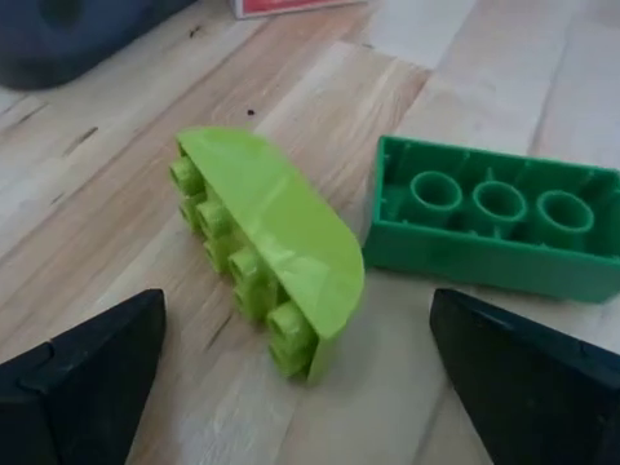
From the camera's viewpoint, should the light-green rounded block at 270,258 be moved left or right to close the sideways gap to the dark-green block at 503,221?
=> right
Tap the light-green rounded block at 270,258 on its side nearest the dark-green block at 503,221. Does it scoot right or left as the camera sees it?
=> left
